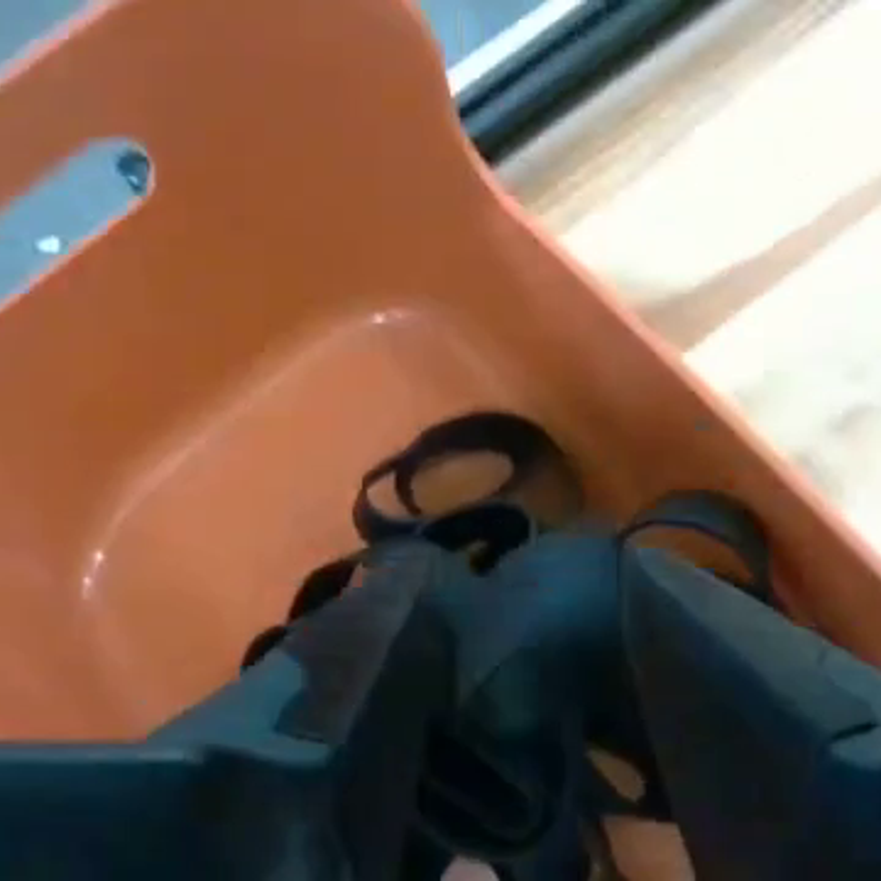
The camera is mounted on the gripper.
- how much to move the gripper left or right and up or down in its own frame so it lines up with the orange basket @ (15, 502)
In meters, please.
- Left by 0.134 m, then down by 0.033 m.
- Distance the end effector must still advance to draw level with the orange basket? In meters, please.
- 0.102 m.
